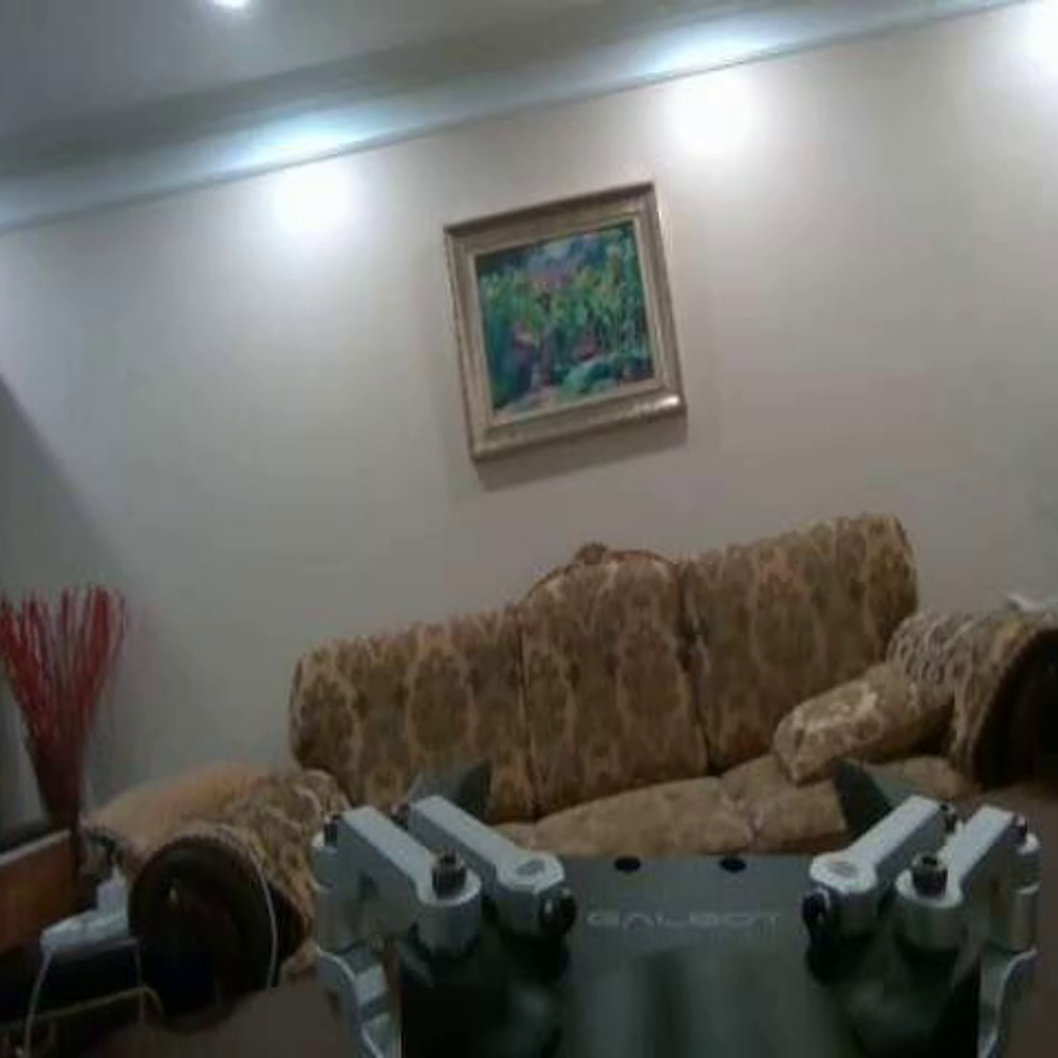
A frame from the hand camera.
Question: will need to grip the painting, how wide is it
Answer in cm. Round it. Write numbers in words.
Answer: seventy-nine centimetres

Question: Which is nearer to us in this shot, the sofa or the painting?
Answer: the sofa

